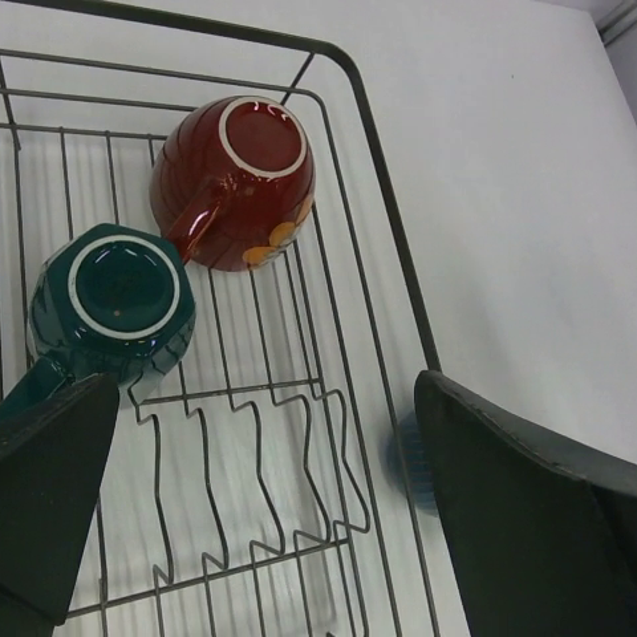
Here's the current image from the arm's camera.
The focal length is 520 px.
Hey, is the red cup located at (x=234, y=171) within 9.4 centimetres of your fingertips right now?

no

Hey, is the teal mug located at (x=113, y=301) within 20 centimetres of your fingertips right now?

yes

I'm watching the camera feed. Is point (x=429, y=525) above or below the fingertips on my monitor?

below

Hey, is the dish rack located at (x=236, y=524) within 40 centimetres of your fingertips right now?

yes

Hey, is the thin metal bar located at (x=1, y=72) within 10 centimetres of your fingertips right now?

no

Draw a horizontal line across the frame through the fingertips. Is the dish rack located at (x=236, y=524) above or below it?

below

